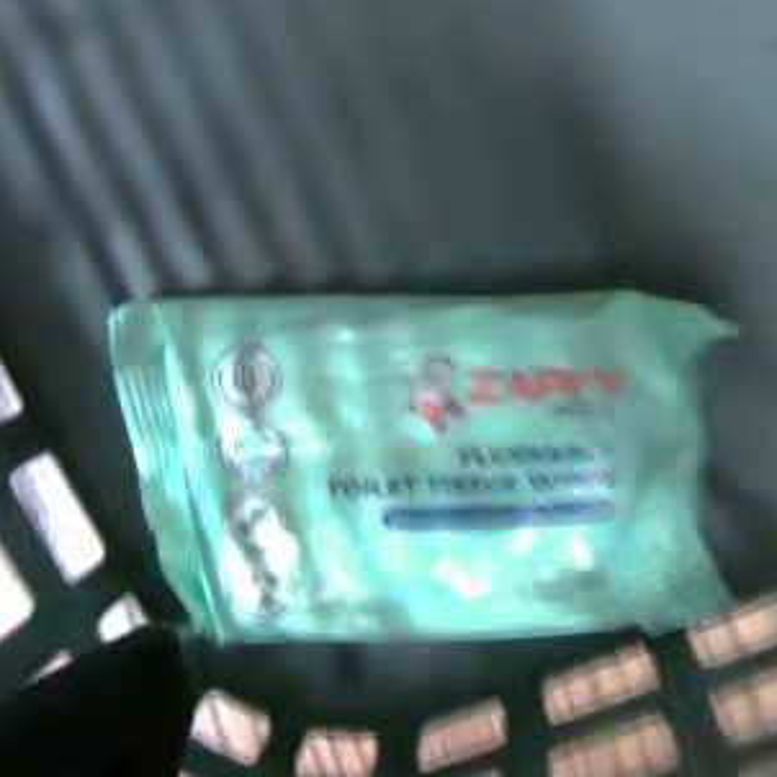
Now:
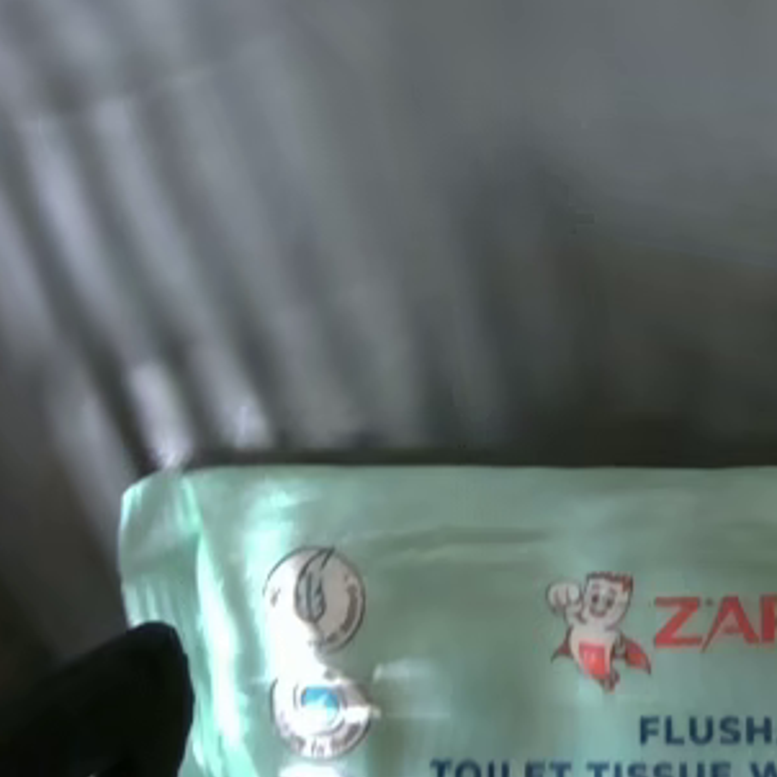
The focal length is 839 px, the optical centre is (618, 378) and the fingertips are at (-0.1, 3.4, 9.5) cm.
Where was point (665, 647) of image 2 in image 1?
[476, 403]
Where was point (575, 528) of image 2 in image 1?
[418, 332]
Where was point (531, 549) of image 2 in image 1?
[390, 345]
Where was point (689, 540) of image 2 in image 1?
[491, 338]
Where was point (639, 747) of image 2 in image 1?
[460, 468]
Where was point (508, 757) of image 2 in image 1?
[376, 476]
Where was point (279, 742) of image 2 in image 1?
[225, 472]
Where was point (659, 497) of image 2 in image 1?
[472, 313]
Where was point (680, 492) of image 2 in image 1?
[485, 309]
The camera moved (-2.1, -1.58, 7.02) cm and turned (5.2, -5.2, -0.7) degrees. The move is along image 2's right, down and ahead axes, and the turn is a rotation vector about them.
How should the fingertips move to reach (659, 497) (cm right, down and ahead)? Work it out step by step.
In image 1: (472, 313)
Lens distortion: small
Corrected for the turn = (472, 313) rotated by (-5.2, 5.2, 0.7) degrees = (550, 388)
Disparity in x = 550 - 659 = -109 px
Pixels from centre = 550 - 618 = -68 px
Depth = (focal length × move right - pixels from centre × move ahead) / disparity = (839 × (-2.1) - (-68) × 7.02) / (-109) = (-1761.9 - (-477.36)) / (-109) = -1284.54 / (-109) = 11.8 cm
Right of the camera = (x - centre x) × depth / focal length = (659 - 618) × 11.8 / 839 = 0.6 cm
Down from the camera = (y - centre y) × depth / focal length = (497 - 378) × 11.8 / 839 = 1.7 cm
From the fingertips = (right, down, depth) - fingertips = (0.6, 1.7, 11.8) - (-0.1, 3.4, 9.5) = (0.7, -1.7, 2.3) cm
Between the fingers? no
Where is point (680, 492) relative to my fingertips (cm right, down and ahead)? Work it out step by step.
In image 1: (485, 309)
Lens distortion: small
Corrected for the turn = (485, 309) rotated by (-5.2, 5.2, 0.7) degrees = (563, 385)
Disparity in x = 563 - 680 = -117 px
Pixels from centre = 563 - 618 = -55 px
Depth = (focal length × move right - pixels from centre × move ahead) / disparity = (839 × (-2.1) - (-55) × 7.02) / (-117) = (-1761.9 - (-386.1)) / (-117) = -1375.8 / (-117) = 11.8 cm
Right of the camera = (x - centre x) × depth / focal length = (680 - 618) × 11.8 / 839 = 0.9 cm
Down from the camera = (y - centre y) × depth / focal length = (492 - 378) × 11.8 / 839 = 1.6 cm
From the fingertips = (right, down, depth) - fingertips = (0.9, 1.6, 11.8) - (-0.1, 3.4, 9.5) = (1.0, -1.8, 2.3) cm
Between the fingers? no
